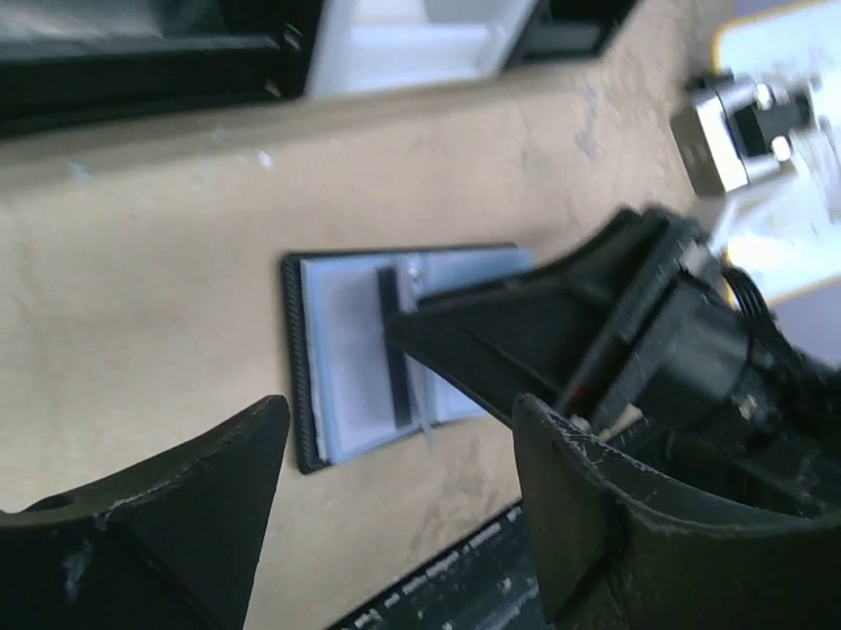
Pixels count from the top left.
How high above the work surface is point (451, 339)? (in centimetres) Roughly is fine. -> 6 cm
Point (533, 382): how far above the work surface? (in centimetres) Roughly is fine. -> 9 cm
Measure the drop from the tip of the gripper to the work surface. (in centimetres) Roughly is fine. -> 10 cm
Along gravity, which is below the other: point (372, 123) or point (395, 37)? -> point (372, 123)
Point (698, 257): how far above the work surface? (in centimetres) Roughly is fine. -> 15 cm
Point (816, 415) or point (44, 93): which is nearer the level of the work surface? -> point (44, 93)
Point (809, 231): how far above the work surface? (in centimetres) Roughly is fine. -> 9 cm
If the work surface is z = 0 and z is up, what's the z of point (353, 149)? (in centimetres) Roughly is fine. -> 0 cm
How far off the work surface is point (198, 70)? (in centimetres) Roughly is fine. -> 4 cm
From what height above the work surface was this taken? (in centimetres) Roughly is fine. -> 22 cm
